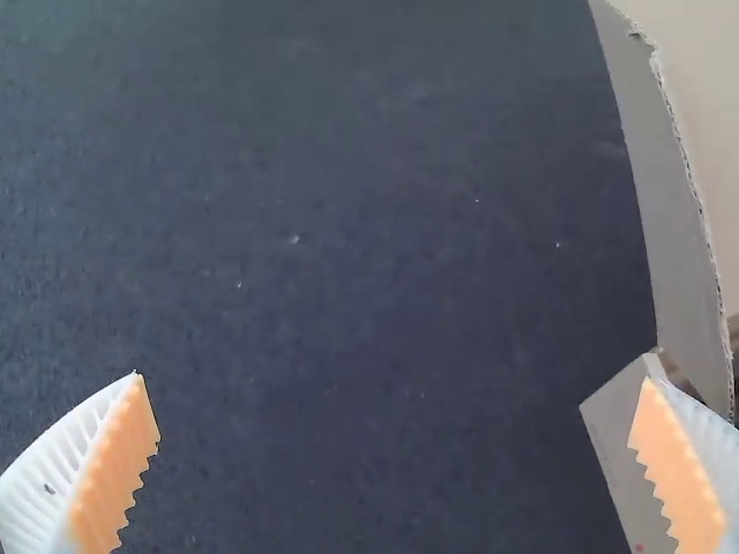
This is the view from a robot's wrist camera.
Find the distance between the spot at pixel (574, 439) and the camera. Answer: Roughly 28 cm from the viewpoint.
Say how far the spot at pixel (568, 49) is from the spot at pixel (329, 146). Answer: They're about 17 cm apart.
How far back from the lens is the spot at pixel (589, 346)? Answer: Roughly 30 cm.
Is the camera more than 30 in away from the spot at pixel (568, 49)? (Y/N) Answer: N
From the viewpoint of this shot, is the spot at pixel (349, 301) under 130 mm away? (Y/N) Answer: N
